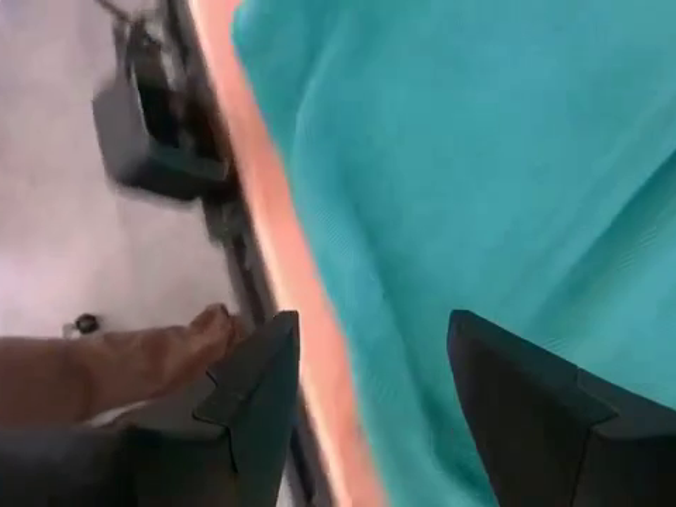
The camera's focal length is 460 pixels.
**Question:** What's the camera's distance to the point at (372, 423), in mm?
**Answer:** 166 mm

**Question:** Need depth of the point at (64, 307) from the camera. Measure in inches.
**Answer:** 58.4 in

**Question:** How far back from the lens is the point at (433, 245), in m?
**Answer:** 0.170 m

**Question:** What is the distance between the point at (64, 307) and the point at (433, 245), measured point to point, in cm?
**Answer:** 162.3 cm

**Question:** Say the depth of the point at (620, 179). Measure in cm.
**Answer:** 14.4 cm

